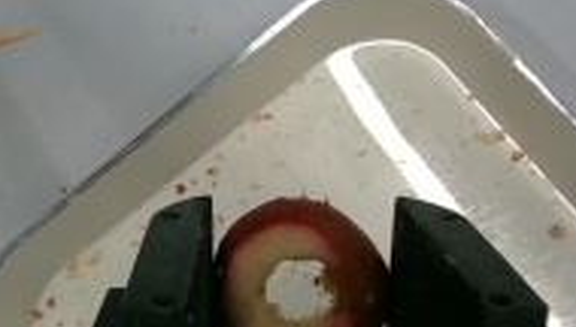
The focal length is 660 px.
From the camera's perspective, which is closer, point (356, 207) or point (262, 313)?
point (262, 313)

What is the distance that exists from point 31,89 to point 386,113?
0.102 metres

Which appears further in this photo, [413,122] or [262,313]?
[413,122]

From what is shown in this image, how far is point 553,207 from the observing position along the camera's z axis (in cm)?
16.0

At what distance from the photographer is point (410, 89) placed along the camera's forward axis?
0.170 metres

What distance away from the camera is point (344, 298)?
8.2cm

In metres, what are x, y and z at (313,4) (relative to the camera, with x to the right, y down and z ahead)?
(0.006, -0.038, 0.162)

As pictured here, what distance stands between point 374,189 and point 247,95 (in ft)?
0.132

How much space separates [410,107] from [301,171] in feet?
0.104

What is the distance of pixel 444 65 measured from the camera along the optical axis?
0.170 m

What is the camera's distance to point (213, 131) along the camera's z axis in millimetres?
172

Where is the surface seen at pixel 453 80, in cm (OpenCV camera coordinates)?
(4.1, -2.1, 16.9)

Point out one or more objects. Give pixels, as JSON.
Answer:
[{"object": "cored fruit ring", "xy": [301, 307]}]

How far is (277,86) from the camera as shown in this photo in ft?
0.568

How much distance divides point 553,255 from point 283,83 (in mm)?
78

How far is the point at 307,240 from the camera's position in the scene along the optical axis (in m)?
0.082

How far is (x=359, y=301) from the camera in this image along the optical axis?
0.272ft

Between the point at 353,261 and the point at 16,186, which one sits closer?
the point at 353,261
